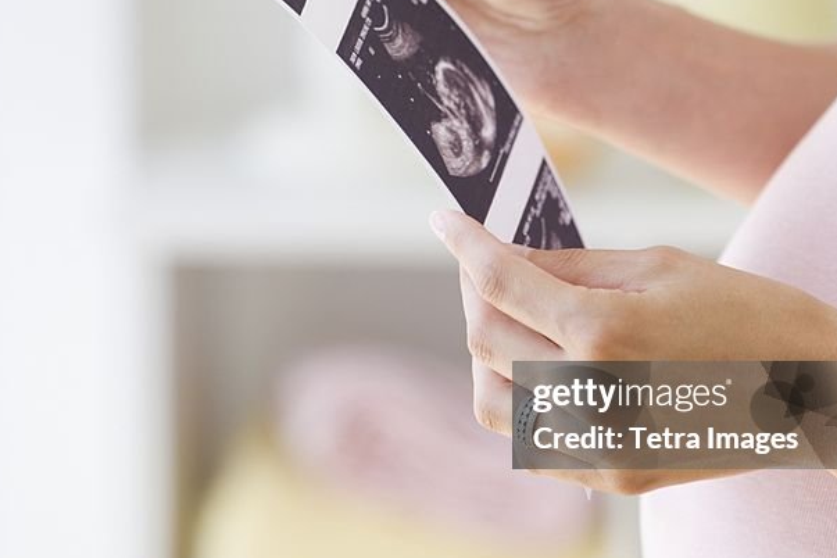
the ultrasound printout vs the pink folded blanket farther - the pink folded blanket
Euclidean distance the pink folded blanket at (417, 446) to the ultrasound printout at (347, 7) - 0.8 m
